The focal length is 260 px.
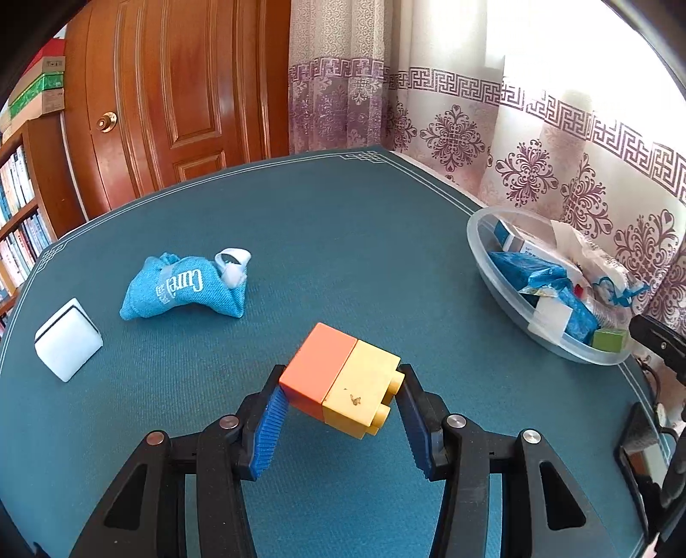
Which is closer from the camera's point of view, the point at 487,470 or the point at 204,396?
the point at 487,470

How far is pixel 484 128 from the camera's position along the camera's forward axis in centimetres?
37.3

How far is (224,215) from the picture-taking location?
0.942ft

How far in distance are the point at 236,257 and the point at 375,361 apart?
0.123m

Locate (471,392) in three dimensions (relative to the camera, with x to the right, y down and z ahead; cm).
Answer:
(8.3, 5.9, 15.1)

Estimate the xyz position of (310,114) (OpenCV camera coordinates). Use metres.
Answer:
(-0.079, -0.429, 0.492)

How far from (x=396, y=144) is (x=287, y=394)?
0.584 metres

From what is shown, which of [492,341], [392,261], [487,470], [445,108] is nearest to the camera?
[487,470]

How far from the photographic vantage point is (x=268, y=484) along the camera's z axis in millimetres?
111

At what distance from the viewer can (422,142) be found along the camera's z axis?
0.439m

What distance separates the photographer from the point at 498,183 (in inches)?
12.45

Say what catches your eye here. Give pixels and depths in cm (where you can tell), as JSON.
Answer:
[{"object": "white square box", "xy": [69, 339]}, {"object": "wooden door", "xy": [172, 99]}, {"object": "bowl", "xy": [485, 258], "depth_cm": 19.3}, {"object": "teal table", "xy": [343, 241], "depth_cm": 25.5}, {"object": "blue cloth pouch", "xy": [185, 288], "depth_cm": 15.4}]

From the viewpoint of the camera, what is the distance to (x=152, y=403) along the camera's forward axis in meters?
0.132

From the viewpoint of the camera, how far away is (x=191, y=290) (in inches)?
6.07

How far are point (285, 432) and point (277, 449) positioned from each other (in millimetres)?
11

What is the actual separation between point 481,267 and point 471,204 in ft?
0.678

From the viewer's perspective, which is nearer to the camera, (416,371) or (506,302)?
(416,371)

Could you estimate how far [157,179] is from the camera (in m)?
0.677
